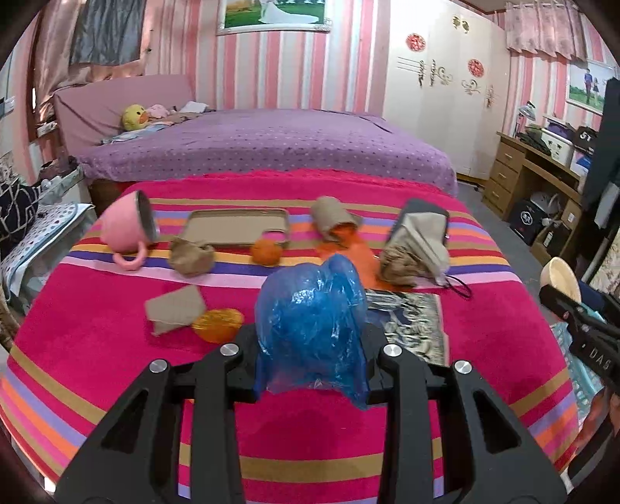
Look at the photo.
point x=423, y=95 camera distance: 182 centimetres
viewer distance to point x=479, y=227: 37 centimetres
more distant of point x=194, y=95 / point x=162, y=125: point x=194, y=95
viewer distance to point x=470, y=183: 230 centimetres
